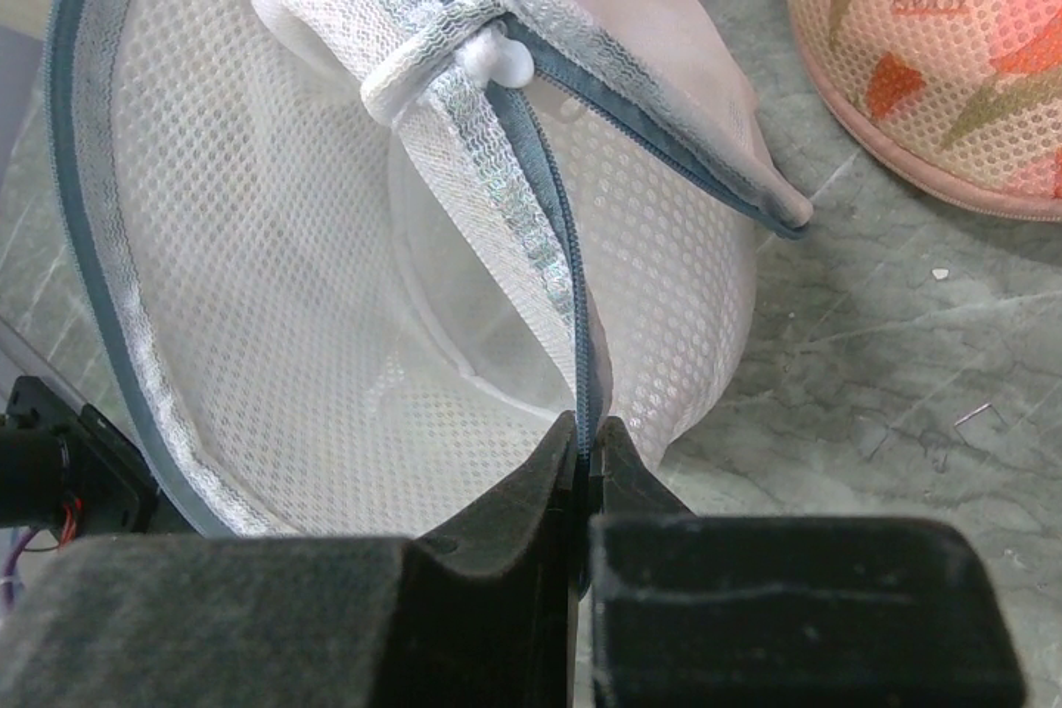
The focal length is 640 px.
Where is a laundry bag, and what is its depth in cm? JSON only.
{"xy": [512, 273], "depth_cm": 12.5}
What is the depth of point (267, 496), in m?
0.186
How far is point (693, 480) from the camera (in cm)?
23.3
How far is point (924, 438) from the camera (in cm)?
20.0
